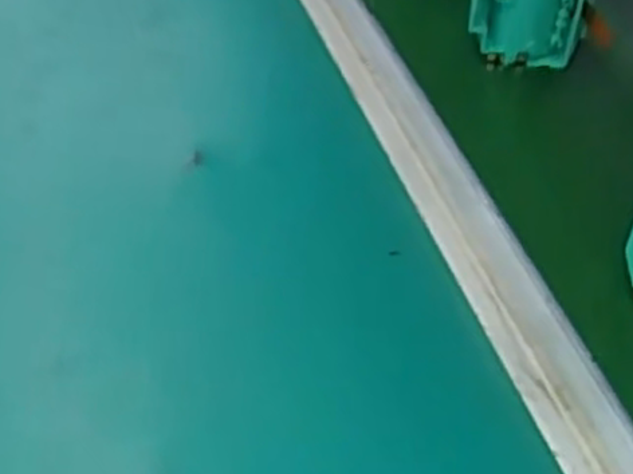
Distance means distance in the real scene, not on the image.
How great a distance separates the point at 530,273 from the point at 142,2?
0.958ft

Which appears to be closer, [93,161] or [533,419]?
[533,419]

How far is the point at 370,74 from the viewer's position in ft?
1.902

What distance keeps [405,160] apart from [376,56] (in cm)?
9.3

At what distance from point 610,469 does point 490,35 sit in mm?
301

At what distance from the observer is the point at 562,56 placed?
0.619m

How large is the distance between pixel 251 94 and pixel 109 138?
0.078 metres

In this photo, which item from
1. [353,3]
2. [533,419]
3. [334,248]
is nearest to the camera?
[533,419]

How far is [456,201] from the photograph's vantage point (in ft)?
1.675

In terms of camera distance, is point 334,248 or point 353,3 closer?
point 334,248

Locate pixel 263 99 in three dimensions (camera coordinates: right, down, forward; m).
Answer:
(-0.028, -0.074, 0.542)

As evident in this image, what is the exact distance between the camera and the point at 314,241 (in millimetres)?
497

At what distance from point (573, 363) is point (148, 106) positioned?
0.845 ft

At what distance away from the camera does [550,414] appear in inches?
16.40

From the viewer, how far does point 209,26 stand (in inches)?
23.27

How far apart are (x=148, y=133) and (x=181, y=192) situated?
0.040 meters

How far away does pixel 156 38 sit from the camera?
22.94 inches

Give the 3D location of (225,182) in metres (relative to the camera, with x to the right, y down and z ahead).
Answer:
(-0.046, -0.028, 0.519)

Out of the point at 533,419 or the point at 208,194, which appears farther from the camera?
the point at 208,194

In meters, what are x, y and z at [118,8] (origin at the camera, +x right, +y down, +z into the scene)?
(-0.119, -0.138, 0.608)

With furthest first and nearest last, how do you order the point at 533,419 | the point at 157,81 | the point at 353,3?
1. the point at 353,3
2. the point at 157,81
3. the point at 533,419

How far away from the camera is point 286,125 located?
0.532 m

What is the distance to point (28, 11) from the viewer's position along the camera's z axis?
0.614 metres
